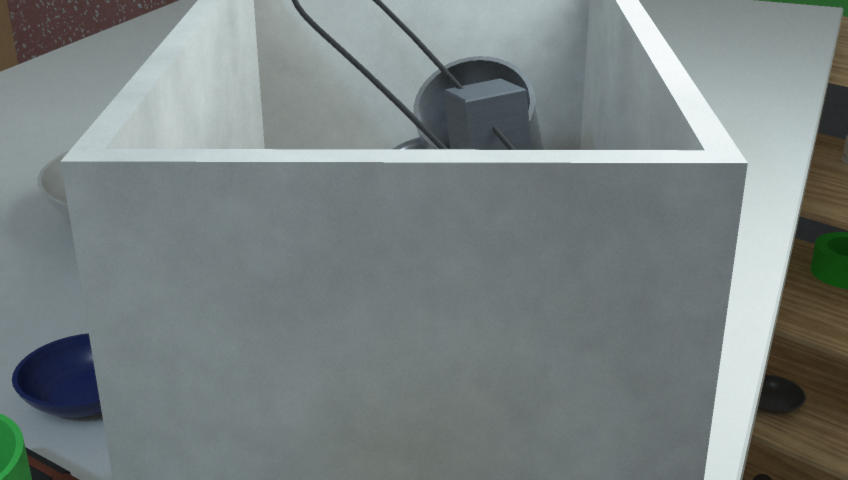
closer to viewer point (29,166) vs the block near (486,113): block near (486,113)
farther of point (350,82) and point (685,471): point (350,82)
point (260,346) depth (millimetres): 444
